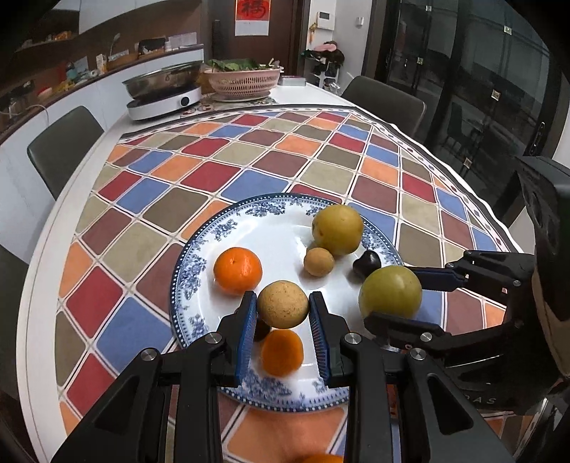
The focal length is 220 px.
Q1. Edge to edge, how wide is the small tan round fruit @ x=281, y=302 (mm)? Digits only.
A1. 27

Q2. Is the width of the large orange @ x=238, y=272 above 50 millimeters?
A2. No

Q3. Please tell me the depth of the blue-and-white plate as seen from the camera. I need it in mm. Digits only.
A3. 231

